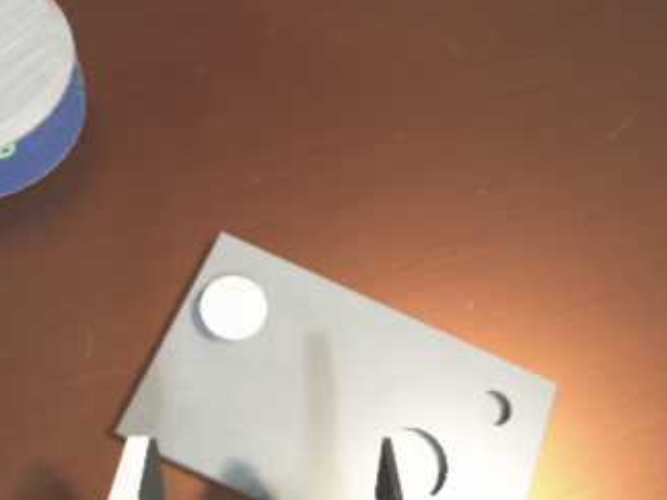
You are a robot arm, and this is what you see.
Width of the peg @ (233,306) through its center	2.2 centimeters
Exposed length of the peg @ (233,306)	0.7 centimeters
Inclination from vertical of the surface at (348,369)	90 degrees
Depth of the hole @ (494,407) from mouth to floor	0.5 centimeters
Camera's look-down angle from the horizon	63 degrees
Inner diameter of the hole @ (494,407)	1.2 centimeters
